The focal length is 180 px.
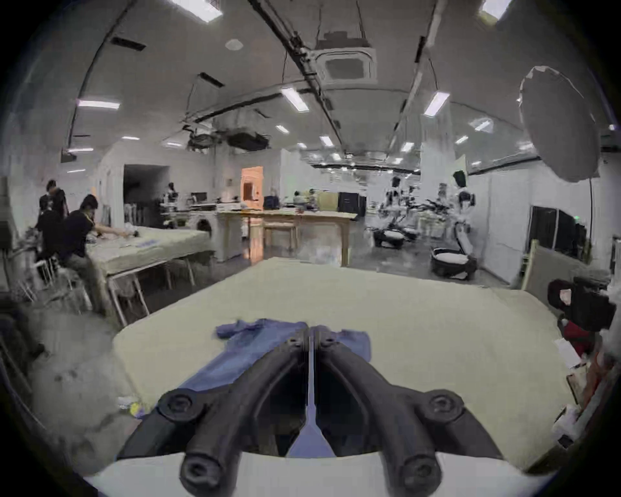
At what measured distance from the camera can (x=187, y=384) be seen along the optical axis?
29.5 centimetres

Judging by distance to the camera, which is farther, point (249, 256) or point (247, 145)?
point (247, 145)

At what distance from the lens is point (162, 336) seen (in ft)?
1.46

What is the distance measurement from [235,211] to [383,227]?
114.67 inches

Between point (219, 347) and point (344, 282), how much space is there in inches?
28.07

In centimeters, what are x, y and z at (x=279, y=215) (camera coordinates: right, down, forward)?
(-34.7, -37.2, 200.3)

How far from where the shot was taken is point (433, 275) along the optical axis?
2251 millimetres

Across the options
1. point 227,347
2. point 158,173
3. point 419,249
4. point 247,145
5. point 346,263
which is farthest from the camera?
point 247,145

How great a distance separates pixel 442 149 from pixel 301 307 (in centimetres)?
639.3

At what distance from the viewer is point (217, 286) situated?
86.7cm

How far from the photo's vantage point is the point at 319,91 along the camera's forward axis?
131.57 inches

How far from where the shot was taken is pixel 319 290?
0.89 m

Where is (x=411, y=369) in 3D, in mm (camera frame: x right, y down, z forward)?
(279, 334, 389)

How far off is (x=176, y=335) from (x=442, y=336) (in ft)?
3.03

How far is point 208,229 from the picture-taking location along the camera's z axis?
2369mm

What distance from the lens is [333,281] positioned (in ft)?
3.27

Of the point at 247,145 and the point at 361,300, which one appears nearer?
the point at 361,300

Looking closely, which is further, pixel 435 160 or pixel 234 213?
pixel 435 160

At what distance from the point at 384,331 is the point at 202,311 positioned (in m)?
0.70

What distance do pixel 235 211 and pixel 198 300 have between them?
1759mm

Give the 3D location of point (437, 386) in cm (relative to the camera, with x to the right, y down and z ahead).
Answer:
(32.9, 35.6, 31.4)

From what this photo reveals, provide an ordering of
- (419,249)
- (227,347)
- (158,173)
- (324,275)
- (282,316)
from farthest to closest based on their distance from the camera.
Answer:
(158,173)
(419,249)
(324,275)
(282,316)
(227,347)

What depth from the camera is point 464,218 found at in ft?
6.04
